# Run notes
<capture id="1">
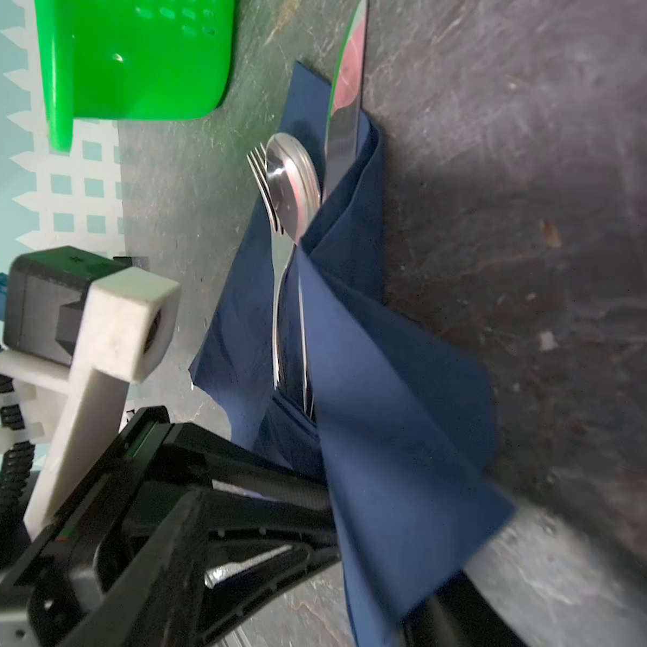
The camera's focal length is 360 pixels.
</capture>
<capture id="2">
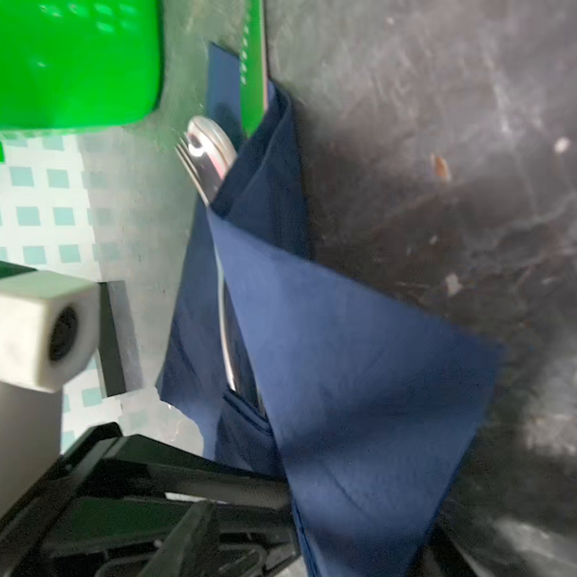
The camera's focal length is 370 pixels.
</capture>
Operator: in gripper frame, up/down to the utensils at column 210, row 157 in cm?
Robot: Up 7.4 centimetres
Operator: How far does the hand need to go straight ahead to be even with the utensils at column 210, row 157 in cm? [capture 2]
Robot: 9.8 centimetres
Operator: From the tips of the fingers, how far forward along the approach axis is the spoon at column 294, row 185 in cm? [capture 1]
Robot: 9.8 centimetres
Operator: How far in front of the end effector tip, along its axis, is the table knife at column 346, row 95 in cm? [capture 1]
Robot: 10.0 centimetres
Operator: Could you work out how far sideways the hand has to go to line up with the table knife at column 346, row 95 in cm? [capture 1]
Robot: Right 2.2 centimetres
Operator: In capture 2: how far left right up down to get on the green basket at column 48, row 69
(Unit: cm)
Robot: Left 12.6 centimetres, up 10.7 centimetres
